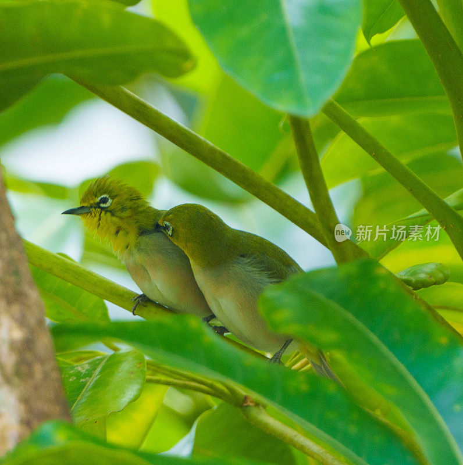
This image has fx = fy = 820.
The perching branch @ (98, 284) sits twenty-six centimetres from the camera.
The span of the yellow-green bird @ (234, 273) from edge to edge is three centimetres.
By my estimate, the yellow-green bird @ (234, 273) is thirty-two centimetres from the camera.
